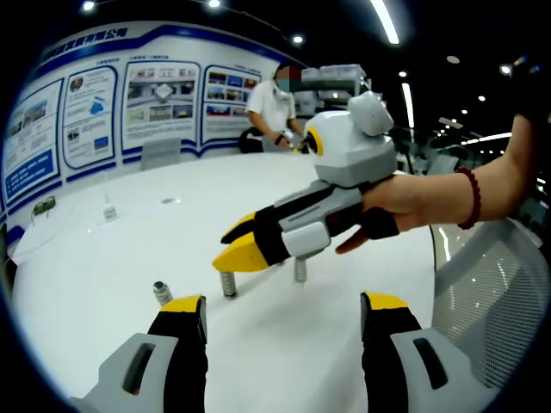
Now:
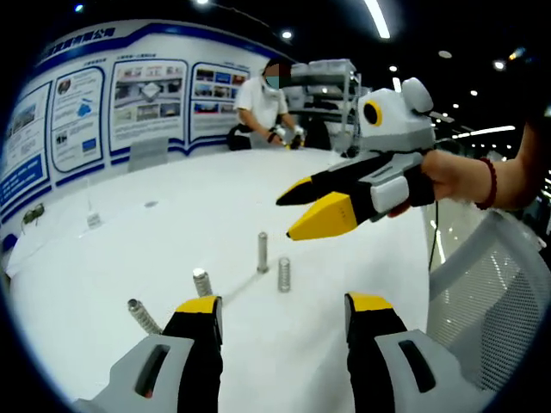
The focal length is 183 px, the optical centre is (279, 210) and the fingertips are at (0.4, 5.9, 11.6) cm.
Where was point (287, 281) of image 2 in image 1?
[303, 272]
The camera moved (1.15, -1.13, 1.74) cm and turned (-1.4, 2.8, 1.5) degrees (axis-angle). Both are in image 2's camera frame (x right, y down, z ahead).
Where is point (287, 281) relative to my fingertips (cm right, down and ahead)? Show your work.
In image 1: (303, 272)
Lens distortion: too large to triangulate
Depth ~ 21.5 cm
Right of the camera ~ 0.9 cm
Down from the camera ~ 8.8 cm
Offset = (right, down, depth) - fingertips = (0.9, 8.8, 21.5) - (0.4, 5.9, 11.6) = (0.5, 2.9, 9.9) cm
Between the fingers? no
